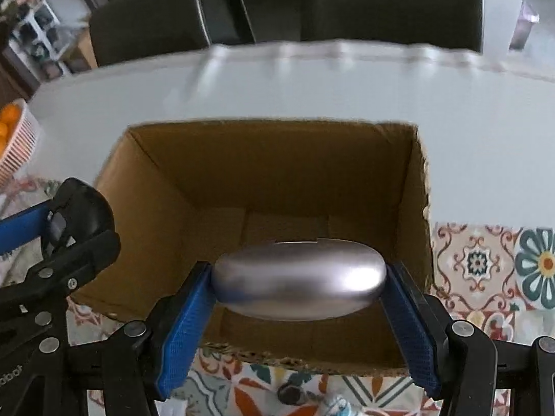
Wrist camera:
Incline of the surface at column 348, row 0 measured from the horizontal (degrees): 67 deg
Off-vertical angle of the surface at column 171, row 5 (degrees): 26 deg
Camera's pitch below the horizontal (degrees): 62 deg
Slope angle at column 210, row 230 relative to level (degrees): 6 deg
